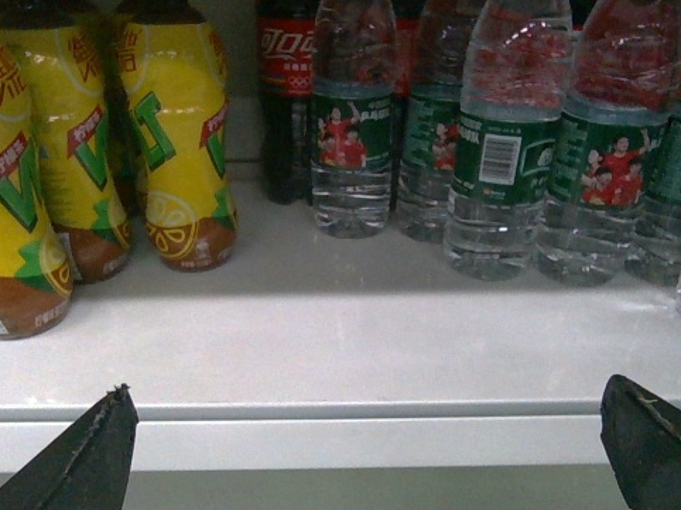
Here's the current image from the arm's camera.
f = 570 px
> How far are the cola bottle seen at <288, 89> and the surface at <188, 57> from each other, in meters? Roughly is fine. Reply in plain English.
The distance separating the cola bottle seen at <288, 89> and the surface at <188, 57> is roughly 0.14 m.
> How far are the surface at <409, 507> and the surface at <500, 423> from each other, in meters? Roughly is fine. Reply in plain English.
The distance separating the surface at <409, 507> and the surface at <500, 423> is roughly 0.27 m.
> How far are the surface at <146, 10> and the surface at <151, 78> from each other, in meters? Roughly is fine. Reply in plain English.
The distance separating the surface at <146, 10> and the surface at <151, 78> is roughly 0.04 m.
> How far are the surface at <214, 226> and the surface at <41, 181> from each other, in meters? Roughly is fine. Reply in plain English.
The distance separating the surface at <214, 226> and the surface at <41, 181> is roughly 0.11 m.
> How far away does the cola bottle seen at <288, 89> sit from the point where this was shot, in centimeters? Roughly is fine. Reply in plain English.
The distance from the camera to the cola bottle seen at <288, 89> is 47 cm.
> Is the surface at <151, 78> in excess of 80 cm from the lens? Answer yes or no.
No
